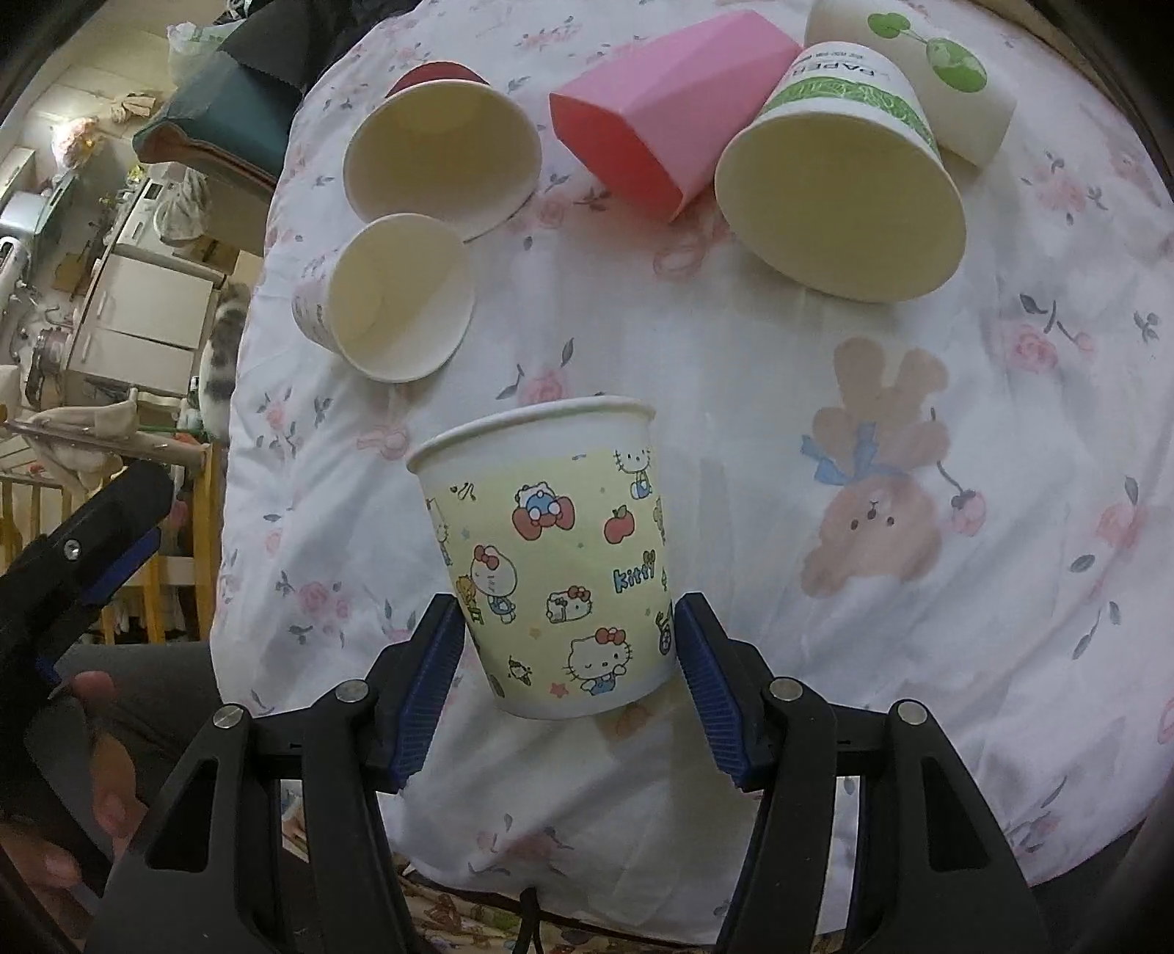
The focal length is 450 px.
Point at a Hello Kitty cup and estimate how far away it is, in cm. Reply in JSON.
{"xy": [558, 558], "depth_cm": 9.4}
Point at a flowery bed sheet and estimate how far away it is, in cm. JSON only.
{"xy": [844, 624], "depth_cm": 10.2}
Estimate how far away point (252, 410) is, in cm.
25.5
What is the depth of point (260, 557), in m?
0.228
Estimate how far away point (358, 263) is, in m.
0.138
